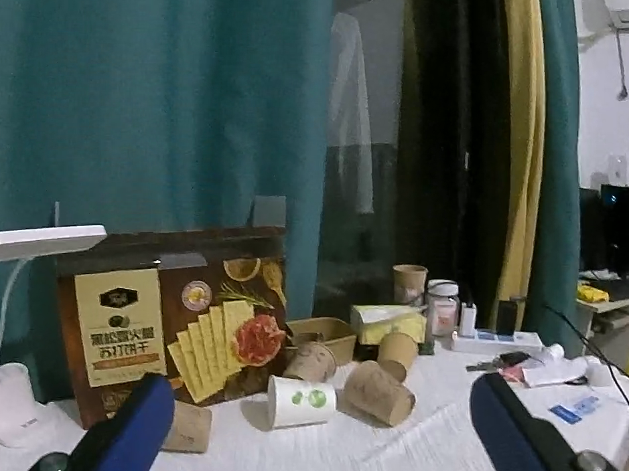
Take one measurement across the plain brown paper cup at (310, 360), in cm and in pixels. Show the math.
Physical span ≈ 6.9 cm
Edge pixels: (293, 357), (336, 366)
Apparent span = √((336 − 293)² + (366 − 357)²) = 44 px
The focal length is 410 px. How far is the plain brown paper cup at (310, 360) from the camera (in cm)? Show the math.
Distance = focal length × physical span / apparent span = 410 × 6.9 / 44 = 64.3 cm
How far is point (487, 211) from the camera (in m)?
1.281
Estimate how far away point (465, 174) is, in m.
1.300
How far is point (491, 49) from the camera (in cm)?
121.7
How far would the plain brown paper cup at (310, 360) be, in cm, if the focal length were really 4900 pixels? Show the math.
Distance = focal length × physical span / apparent span = 4900 × 6.9 / 44 = 768.4 cm
